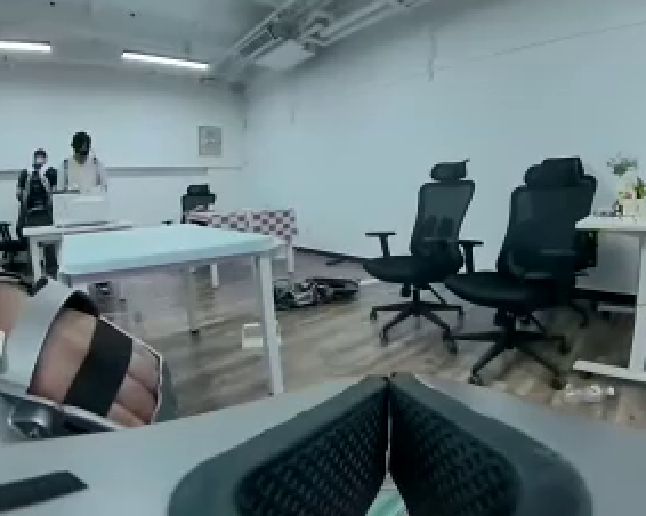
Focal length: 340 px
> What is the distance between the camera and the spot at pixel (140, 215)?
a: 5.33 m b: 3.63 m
a
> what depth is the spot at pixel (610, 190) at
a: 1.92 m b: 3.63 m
a
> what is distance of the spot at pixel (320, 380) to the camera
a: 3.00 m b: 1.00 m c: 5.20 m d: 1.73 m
d
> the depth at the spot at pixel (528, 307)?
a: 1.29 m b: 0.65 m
a
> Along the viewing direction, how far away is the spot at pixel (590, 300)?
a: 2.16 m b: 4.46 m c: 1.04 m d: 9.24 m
a
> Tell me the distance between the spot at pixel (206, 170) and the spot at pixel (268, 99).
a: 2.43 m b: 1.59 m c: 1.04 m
b
